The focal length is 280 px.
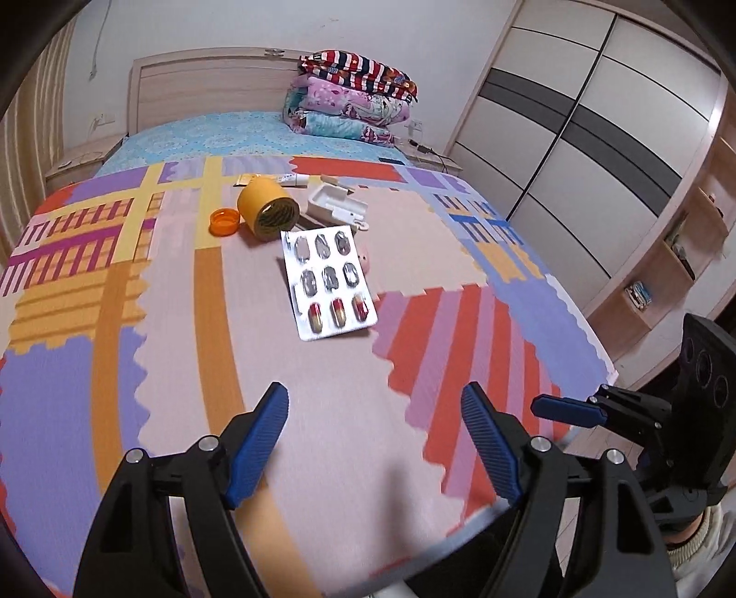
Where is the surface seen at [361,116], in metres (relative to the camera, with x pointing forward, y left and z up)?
(1.112, 0.061, 0.946)

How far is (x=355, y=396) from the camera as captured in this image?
0.523 ft

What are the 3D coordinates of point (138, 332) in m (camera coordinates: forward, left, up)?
(0.131, 0.148, -0.012)

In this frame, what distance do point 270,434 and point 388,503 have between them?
0.262 ft

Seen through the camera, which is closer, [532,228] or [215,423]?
[215,423]

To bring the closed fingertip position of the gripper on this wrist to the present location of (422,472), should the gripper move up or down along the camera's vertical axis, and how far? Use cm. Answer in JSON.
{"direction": "down", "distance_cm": 5.5}

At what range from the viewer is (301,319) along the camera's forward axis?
0.178 m

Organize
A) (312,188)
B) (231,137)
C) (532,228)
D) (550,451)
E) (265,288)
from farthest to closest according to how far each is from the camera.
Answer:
(532,228), (231,137), (312,188), (265,288), (550,451)

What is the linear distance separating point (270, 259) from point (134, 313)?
11.2cm

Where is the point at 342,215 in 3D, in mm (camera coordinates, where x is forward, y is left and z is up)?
(254, 30, 92)

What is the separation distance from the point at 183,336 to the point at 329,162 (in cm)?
30.1

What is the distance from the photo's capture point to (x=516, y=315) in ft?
0.861

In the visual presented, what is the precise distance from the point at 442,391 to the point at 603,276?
1.449 metres

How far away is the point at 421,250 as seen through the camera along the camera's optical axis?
27.6 centimetres

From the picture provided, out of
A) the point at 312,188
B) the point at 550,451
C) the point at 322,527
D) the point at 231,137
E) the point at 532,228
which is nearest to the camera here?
the point at 550,451

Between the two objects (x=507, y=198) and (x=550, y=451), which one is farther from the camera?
(x=507, y=198)

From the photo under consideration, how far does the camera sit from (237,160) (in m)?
0.284

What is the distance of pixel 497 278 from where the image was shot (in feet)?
0.959

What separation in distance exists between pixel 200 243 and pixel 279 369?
12.7 cm

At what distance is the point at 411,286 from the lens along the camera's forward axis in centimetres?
23.5

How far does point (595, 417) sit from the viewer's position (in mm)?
138

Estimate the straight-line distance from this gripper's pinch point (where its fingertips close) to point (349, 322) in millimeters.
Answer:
63

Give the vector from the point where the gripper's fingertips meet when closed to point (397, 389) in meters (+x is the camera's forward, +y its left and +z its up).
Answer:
(0.041, -0.014, -0.012)

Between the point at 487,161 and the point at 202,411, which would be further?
the point at 487,161

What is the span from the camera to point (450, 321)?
22.5 centimetres

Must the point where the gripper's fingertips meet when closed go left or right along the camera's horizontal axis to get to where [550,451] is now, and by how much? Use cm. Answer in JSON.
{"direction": "right", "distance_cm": 5.2}

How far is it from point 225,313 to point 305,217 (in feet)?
0.375
